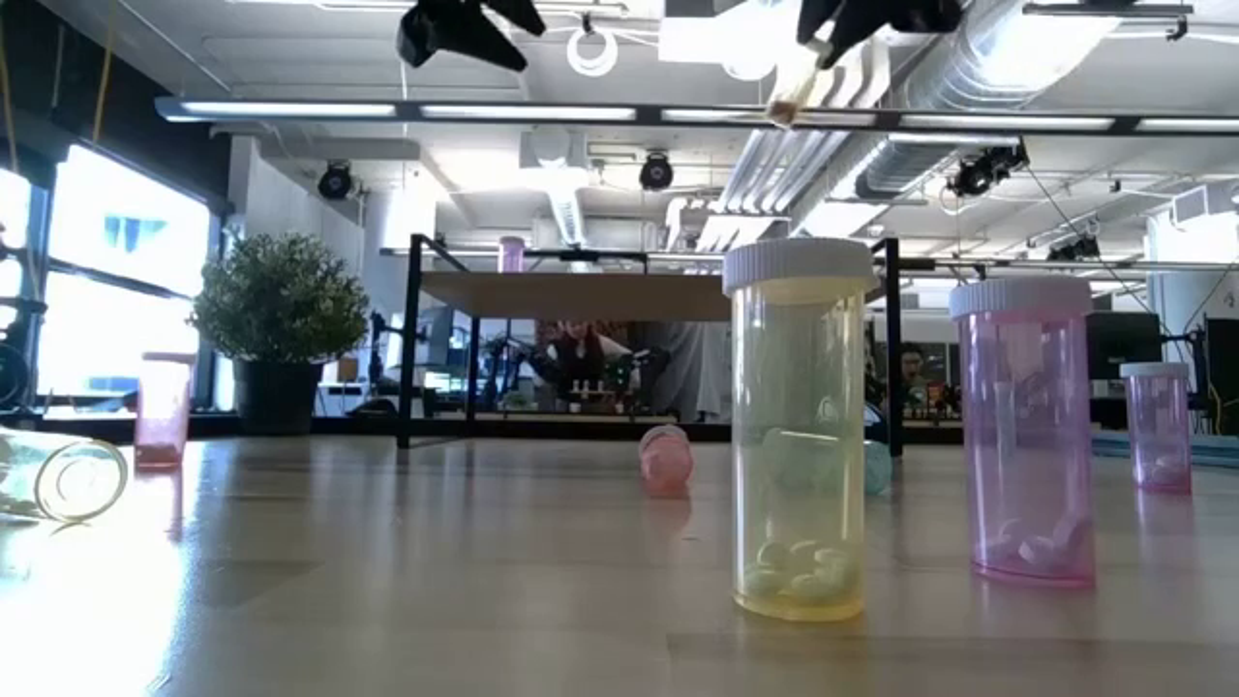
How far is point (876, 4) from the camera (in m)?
0.437
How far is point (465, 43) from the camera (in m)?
0.503
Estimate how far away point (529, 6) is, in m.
0.470
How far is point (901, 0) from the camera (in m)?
0.434
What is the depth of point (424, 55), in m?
0.551
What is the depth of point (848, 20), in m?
0.447
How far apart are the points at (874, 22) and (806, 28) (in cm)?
5.0
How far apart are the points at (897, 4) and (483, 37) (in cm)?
31.1
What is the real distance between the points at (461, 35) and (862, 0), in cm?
30.3
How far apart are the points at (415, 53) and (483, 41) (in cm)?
6.4
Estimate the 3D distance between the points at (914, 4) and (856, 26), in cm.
4.7
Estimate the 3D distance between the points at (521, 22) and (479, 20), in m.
0.067
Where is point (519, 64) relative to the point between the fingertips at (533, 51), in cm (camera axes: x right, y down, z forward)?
-1.3, 0.3, 1.7
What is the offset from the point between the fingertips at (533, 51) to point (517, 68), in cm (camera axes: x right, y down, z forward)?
-1.5, 0.7, 1.5
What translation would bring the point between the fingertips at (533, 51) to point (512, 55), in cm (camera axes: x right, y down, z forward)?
-1.9, -0.4, 1.5
